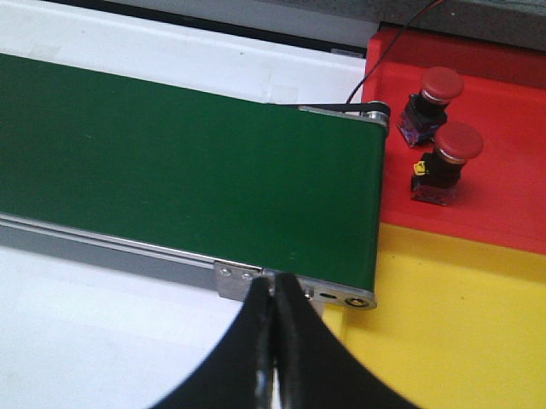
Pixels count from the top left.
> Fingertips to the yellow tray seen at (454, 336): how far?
The gap is 10.7 in.
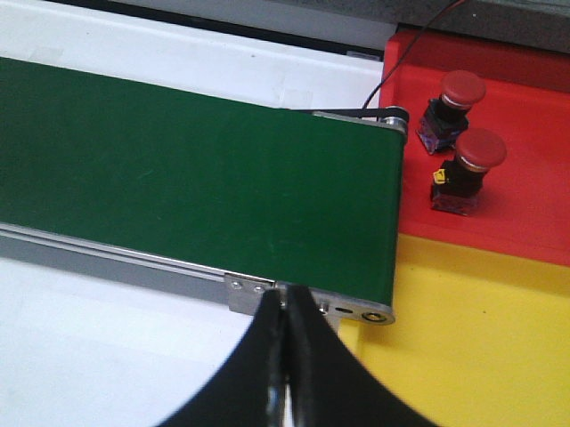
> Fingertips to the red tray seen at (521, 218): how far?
The gap is 13.9 in.
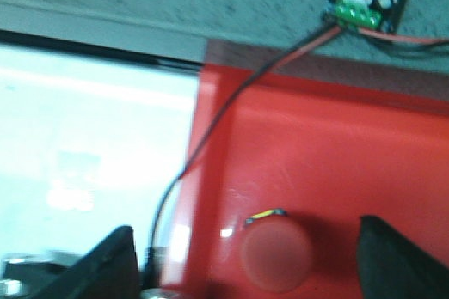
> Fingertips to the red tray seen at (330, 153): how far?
The gap is 7.3 in.
